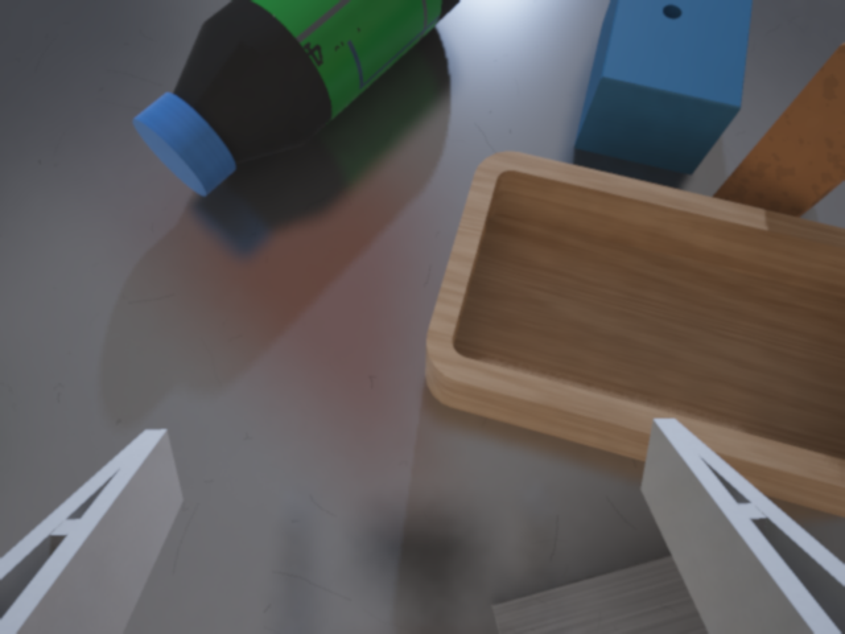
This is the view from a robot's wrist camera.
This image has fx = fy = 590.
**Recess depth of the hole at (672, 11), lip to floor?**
Roughly 4mm

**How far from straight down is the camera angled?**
Roughly 21°

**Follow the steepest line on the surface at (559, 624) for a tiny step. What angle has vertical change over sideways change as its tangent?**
Roughly 0°

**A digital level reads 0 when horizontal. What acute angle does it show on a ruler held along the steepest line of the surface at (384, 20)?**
Roughly 64°

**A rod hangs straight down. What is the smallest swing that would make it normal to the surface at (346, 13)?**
Roughly 42°

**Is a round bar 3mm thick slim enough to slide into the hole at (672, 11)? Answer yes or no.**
Yes

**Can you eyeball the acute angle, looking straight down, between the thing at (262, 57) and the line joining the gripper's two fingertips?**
Roughly 49°

